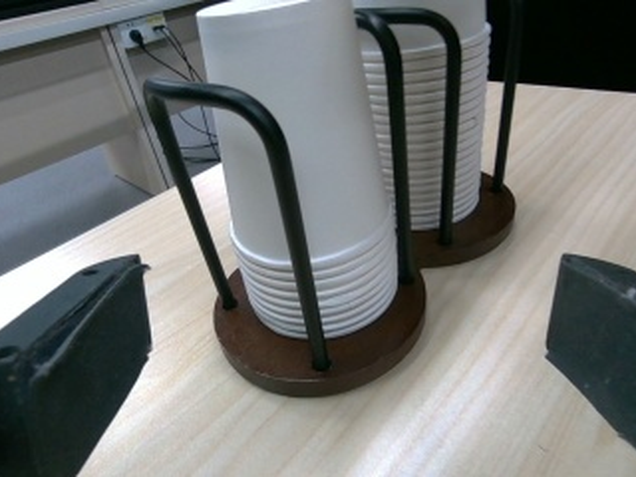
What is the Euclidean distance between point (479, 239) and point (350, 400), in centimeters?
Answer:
roughly 11.5 centimeters
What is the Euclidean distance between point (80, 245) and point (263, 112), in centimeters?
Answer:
roughly 25.7 centimeters
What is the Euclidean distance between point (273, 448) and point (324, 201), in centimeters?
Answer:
roughly 9.8 centimeters
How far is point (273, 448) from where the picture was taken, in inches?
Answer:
roughly 6.6 inches
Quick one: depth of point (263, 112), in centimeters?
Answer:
roughly 11.8 centimeters
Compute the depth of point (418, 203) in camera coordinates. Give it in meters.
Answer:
roughly 0.238 meters
